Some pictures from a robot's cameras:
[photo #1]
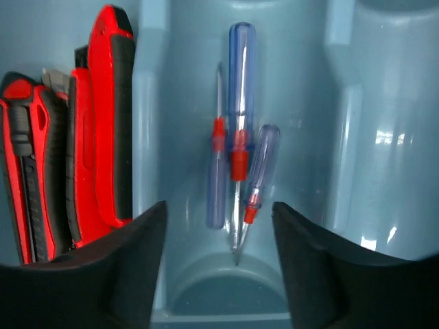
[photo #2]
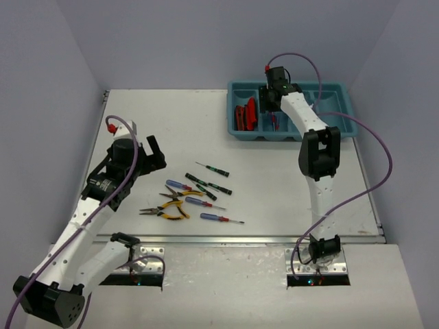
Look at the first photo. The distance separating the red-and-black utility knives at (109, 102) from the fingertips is 9.4 centimeters.
